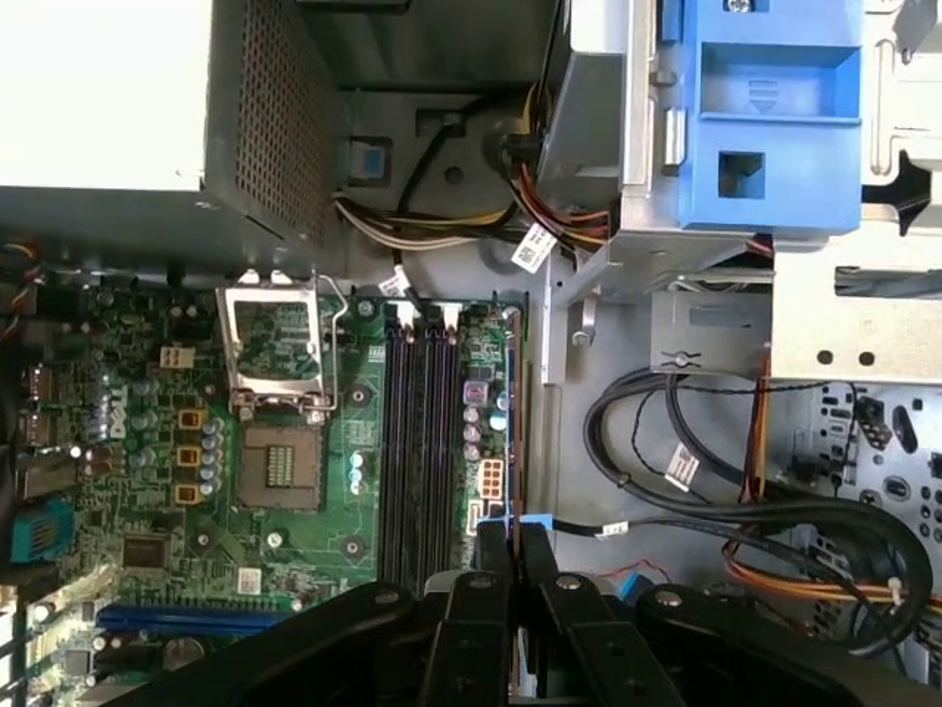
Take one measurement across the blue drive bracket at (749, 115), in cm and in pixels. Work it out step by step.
True size ≈ 3.9 cm
Opposite edges: (687, 115), (859, 117)
Apparent size = √((859 − 687)² + (117 − 115)²) = 172 px
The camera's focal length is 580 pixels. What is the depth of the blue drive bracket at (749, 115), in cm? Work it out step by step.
Depth = focal length × true size / apparent size = 580 × 3.9 / 172 = 13.2 cm
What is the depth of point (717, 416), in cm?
29.2
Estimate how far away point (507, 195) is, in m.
0.295
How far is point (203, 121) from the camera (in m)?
0.146
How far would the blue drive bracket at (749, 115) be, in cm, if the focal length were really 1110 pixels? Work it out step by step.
Depth = focal length × true size / apparent size = 1110 × 3.9 / 172 = 25.2 cm
